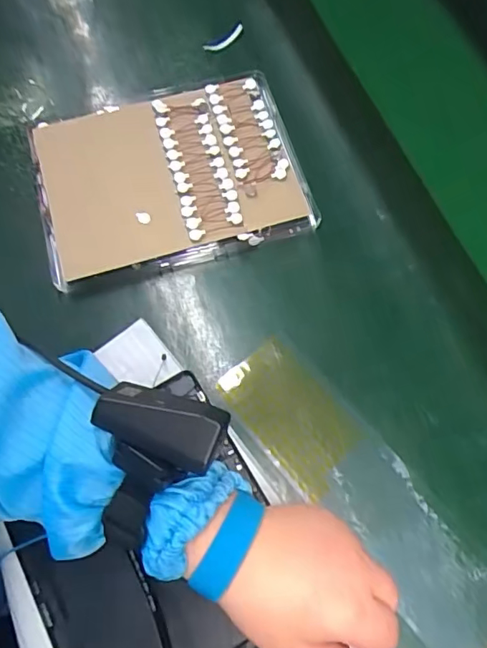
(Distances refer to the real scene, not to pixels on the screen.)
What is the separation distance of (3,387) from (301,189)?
0.28 metres

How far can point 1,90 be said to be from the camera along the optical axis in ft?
1.62

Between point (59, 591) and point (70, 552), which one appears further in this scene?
point (59, 591)

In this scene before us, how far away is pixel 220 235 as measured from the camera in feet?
1.34

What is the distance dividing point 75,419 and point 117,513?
5.8 centimetres

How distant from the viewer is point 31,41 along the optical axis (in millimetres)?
536

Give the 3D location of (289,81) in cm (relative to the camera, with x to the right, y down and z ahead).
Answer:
(5.7, -29.8, 62.2)

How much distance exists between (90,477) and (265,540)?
0.10m

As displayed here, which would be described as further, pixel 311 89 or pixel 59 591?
pixel 311 89

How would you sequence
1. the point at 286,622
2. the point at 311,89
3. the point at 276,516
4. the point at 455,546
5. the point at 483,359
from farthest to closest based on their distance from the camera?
the point at 311,89
the point at 483,359
the point at 455,546
the point at 276,516
the point at 286,622

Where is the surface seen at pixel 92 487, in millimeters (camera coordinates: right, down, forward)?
(-83, 90, 279)

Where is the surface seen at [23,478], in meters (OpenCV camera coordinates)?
(-0.122, 0.085, 0.281)

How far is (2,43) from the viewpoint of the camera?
503mm

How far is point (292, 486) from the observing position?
0.35 metres

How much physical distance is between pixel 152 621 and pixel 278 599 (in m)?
0.09

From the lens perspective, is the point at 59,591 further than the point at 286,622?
Yes

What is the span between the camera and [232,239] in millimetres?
412

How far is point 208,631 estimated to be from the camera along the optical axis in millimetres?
307

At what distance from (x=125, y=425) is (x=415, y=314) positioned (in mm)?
238

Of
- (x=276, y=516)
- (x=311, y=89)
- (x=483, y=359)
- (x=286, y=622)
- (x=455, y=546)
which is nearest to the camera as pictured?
(x=286, y=622)

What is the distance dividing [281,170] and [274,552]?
298 millimetres

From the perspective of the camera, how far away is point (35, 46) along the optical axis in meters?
0.53

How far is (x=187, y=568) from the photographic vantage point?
278 mm
